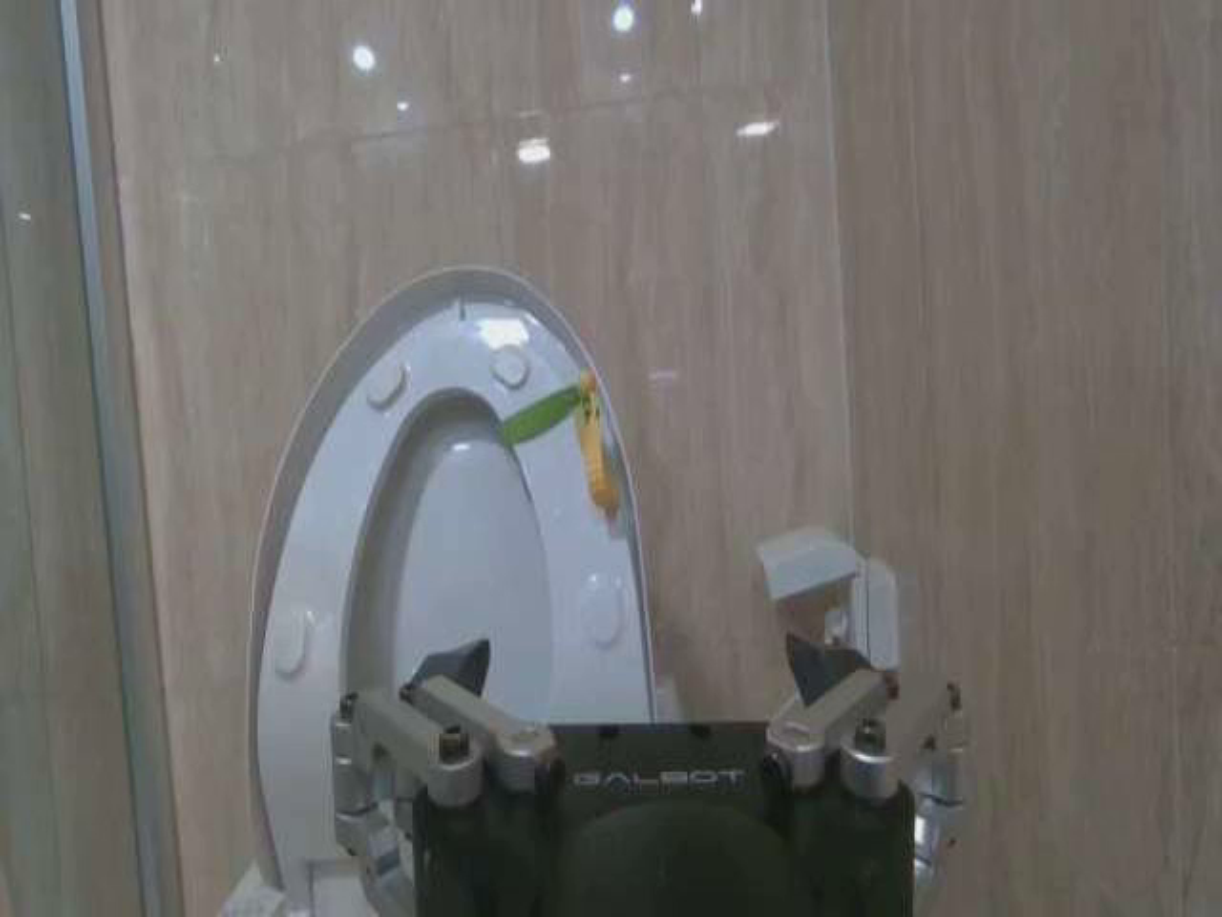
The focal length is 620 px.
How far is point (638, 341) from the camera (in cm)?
90.3
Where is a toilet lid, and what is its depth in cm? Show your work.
Location: (422, 535)
Endpoints: (254, 594), (639, 569)
Apparent size = sqrt((639 - 254)^2 + (594 - 569)^2) = 386 px
True size: about 38.3 cm
Depth = focal length * true size / apparent size = 620 * 38.3 / 386 = 61.5 cm
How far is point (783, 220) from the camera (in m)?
0.886
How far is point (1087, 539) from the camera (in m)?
0.411
